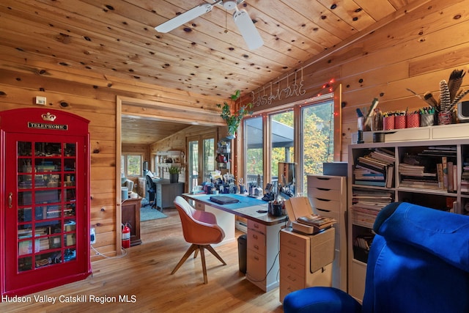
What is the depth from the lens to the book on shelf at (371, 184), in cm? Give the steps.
Edges: (354, 182), (385, 184)
True size across the view ~ 26.6 cm
Size in pixels = sqrt((385 - 354)**2 + (184 - 182)**2) = 31 px
Focal length ~ 220 px
Depth = focal length * true size / size in pixels = 220 * 26.6 / 31 = 188.8 cm
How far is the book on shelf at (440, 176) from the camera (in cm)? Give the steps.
Edges: (439, 163), (441, 189)
True size across the view ~ 18.1 cm
Size in pixels = sqrt((441 - 439)**2 + (189 - 163)**2) = 26 px
Depth = focal length * true size / size in pixels = 220 * 18.1 / 26 = 153.2 cm
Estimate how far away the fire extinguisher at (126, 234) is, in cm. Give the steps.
Edges: (126, 224), (126, 248)
True size across the view ~ 35.7 cm
Size in pixels = 248 - 224 = 24 px
Depth = focal length * true size / size in pixels = 220 * 35.7 / 24 = 327.3 cm
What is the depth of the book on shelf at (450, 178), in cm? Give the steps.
Edges: (451, 161), (450, 191)
True size across the view ~ 20.3 cm
Size in pixels = sqrt((451 - 450)**2 + (191 - 161)**2) = 30 px
Depth = focal length * true size / size in pixels = 220 * 20.3 / 30 = 148.9 cm
